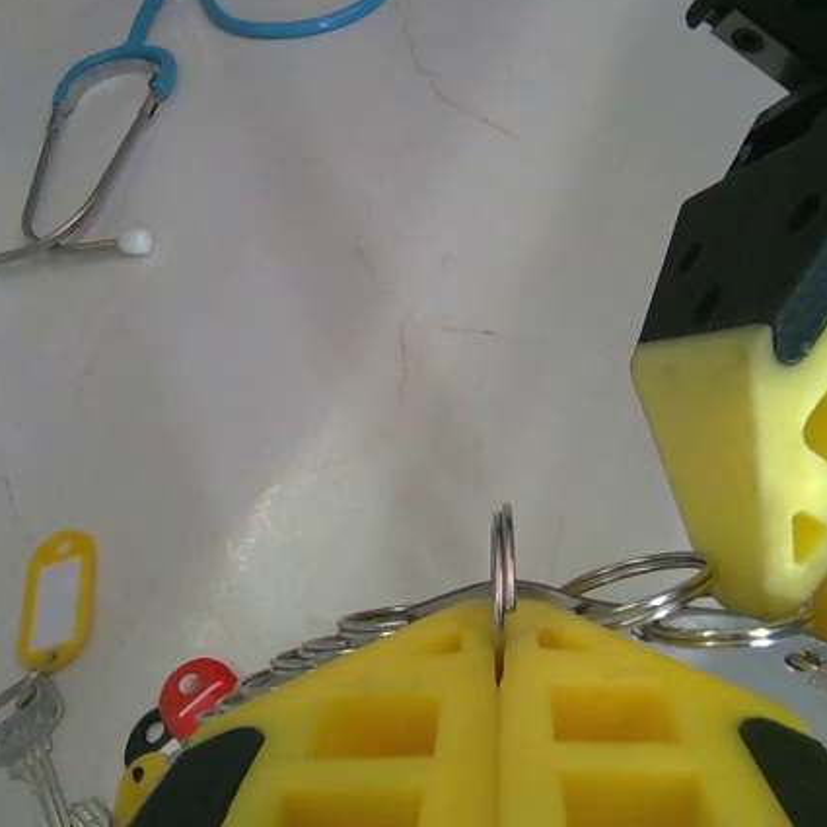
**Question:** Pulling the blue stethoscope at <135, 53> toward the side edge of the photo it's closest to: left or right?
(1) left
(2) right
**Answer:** 1

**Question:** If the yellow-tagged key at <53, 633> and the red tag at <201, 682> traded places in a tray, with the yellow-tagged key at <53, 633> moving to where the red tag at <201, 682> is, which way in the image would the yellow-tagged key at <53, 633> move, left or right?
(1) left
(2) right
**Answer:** 2

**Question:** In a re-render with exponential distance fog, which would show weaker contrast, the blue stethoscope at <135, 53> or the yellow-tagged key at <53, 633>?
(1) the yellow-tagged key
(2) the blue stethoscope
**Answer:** 2

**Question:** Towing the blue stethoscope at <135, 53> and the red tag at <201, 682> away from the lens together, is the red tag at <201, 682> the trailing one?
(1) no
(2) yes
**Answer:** 2

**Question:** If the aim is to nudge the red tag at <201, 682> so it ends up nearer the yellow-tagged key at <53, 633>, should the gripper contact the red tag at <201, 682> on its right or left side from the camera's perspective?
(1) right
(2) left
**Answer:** 1

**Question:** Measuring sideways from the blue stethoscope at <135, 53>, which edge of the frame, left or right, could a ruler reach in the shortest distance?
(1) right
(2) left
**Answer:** 2

